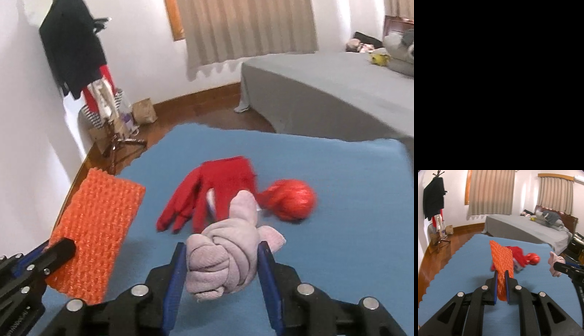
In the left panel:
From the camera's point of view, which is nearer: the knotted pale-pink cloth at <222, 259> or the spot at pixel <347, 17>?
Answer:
The knotted pale-pink cloth at <222, 259>
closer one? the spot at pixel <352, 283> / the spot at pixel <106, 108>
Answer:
The spot at pixel <352, 283>
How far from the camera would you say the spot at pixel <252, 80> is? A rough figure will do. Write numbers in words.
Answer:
Seventy inches
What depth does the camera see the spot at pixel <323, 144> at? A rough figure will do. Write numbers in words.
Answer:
Sixteen inches
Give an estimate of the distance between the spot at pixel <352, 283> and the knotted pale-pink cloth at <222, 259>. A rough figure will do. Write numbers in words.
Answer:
Seven inches
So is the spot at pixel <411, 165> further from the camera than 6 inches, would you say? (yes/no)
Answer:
Yes
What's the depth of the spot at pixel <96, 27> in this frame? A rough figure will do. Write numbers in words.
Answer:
Forty-eight inches
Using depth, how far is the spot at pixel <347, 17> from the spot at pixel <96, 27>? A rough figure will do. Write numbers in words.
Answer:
One hundred nineteen inches
